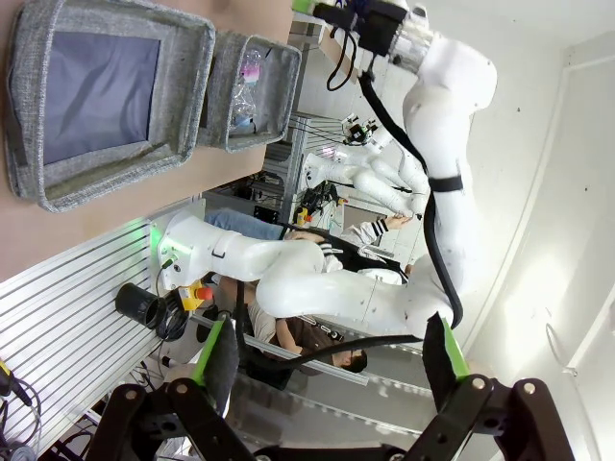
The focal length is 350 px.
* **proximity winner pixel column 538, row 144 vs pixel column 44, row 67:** pixel column 44, row 67
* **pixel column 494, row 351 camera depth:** 2.85 metres
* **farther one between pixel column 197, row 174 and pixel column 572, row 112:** pixel column 572, row 112
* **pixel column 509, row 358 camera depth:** 2.49 metres
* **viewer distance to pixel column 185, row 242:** 0.83 metres
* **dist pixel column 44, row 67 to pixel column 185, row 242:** 0.64 metres
